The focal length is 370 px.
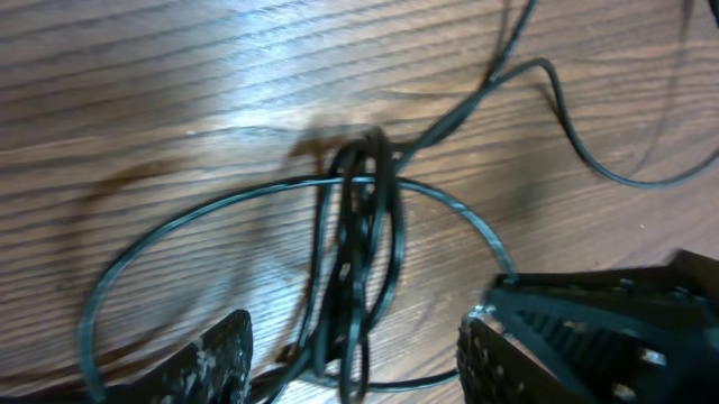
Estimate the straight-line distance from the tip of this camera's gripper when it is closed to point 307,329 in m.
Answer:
0.11

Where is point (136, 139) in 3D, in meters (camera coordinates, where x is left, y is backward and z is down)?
(0.085, -0.138, -0.024)

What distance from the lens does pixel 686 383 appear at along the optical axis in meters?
0.13

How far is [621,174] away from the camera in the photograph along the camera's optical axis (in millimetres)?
269

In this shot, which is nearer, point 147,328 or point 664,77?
point 147,328

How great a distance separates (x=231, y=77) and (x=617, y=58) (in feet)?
0.78

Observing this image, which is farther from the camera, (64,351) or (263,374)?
(263,374)

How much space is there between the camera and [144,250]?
0.15 meters

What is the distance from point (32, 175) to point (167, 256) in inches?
2.14

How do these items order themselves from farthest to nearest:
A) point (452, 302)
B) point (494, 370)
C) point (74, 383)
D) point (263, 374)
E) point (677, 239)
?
point (677, 239) > point (452, 302) > point (263, 374) > point (74, 383) > point (494, 370)

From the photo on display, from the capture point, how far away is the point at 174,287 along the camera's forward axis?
6.29 inches

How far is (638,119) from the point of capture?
0.846 ft

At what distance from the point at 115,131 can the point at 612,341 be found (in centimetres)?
21.7

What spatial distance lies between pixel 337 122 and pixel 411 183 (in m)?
0.05

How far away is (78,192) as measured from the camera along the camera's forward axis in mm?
135

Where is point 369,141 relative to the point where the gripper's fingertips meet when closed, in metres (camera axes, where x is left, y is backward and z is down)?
(-0.005, -0.068, -0.061)

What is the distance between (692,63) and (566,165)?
13.2cm

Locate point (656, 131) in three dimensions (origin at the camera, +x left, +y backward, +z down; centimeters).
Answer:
(-22.2, -27.1, -5.3)

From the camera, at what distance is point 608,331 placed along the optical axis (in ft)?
0.51

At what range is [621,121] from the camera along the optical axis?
9.89 inches

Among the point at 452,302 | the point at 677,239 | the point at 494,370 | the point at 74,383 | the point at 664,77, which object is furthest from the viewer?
the point at 677,239

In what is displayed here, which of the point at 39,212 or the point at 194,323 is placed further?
the point at 194,323

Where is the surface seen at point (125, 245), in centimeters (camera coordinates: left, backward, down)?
(9.5, -14.7, 1.7)

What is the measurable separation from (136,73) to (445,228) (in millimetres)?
167

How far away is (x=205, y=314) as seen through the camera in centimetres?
16.9

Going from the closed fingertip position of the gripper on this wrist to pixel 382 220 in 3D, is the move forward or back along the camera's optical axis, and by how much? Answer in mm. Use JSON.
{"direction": "forward", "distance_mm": 45}

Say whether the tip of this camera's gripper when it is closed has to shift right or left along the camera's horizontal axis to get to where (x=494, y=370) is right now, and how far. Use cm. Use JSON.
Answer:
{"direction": "right", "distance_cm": 2.7}
